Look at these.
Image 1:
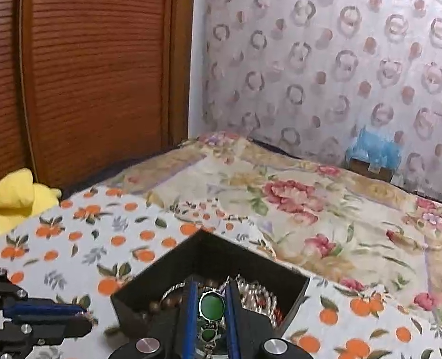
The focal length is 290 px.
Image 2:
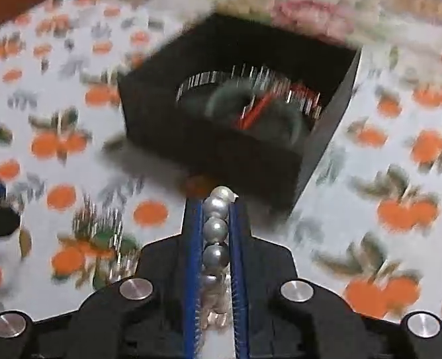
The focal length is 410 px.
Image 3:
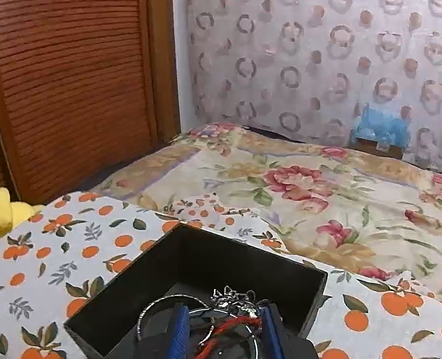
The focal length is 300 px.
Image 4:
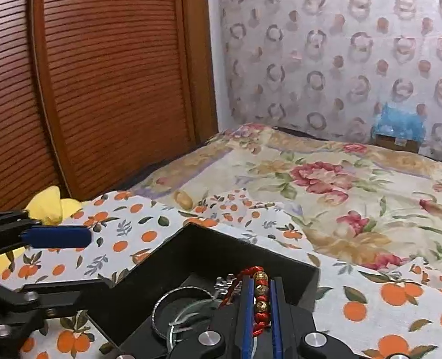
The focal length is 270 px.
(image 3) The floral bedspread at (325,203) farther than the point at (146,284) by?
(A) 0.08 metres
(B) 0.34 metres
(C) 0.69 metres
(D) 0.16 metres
C
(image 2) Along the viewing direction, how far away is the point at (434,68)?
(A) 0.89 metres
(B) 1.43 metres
A
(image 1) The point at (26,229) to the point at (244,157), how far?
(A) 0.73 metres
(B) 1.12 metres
B
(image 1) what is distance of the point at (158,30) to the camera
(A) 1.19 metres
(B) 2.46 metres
A
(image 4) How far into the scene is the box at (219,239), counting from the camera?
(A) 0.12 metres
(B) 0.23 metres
B
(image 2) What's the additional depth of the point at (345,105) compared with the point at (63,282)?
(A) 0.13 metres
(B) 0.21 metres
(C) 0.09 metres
C
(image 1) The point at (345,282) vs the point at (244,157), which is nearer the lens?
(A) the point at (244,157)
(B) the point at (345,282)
B
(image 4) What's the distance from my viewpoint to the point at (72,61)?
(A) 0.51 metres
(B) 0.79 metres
B
